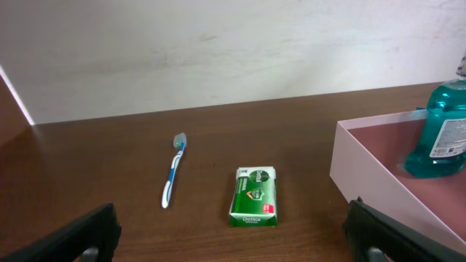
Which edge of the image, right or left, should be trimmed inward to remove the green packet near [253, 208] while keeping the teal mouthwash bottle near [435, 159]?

Left.

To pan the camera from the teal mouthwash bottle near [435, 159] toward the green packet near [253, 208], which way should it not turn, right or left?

Right.

